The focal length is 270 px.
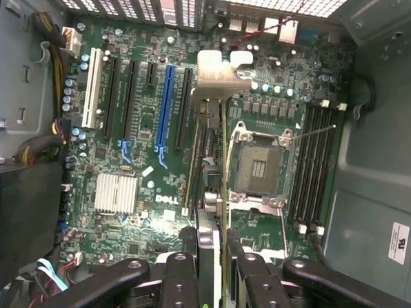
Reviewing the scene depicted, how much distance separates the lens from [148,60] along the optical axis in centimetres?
30.3

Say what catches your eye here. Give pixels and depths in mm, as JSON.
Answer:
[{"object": "motherboard", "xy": [138, 162], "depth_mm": 309}, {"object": "silver heatsink", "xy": [115, 193], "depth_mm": 302}, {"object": "CPU socket", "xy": [259, 167], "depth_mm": 316}, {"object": "gpu", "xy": [212, 142], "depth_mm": 310}]

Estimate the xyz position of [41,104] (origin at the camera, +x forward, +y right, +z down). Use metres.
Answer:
(0.272, -0.168, -0.051)

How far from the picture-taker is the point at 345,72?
31.7 centimetres

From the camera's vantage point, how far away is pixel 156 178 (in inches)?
12.27

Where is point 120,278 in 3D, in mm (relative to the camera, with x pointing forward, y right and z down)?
(91, -28, 42)

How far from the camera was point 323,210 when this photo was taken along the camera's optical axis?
32.5cm

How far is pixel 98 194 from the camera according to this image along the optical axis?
30.2 centimetres

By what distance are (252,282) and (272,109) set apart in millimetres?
246

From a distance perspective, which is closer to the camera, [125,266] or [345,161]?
[125,266]

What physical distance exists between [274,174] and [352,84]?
5.42 inches

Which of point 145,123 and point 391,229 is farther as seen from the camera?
point 145,123

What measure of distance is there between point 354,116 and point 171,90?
206 mm

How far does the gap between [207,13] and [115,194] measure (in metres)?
0.222

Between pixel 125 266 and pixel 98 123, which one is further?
pixel 98 123

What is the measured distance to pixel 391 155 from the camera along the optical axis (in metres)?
0.245

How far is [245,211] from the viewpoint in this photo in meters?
0.320

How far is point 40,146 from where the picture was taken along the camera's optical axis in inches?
9.40
